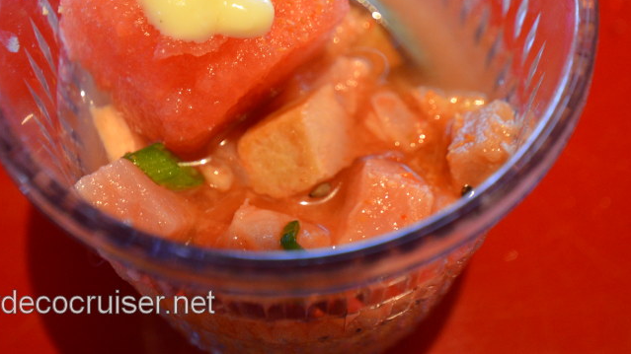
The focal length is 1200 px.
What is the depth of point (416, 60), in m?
0.179
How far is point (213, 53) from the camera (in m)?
0.150
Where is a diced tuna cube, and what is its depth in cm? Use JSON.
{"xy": [297, 146], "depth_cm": 15.6}
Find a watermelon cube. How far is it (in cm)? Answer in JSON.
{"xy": [190, 67], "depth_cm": 15.0}
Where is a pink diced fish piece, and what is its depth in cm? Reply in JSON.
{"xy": [136, 199], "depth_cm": 14.8}
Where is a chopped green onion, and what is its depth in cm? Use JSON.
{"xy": [166, 168], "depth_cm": 15.6}
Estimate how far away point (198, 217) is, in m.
0.156
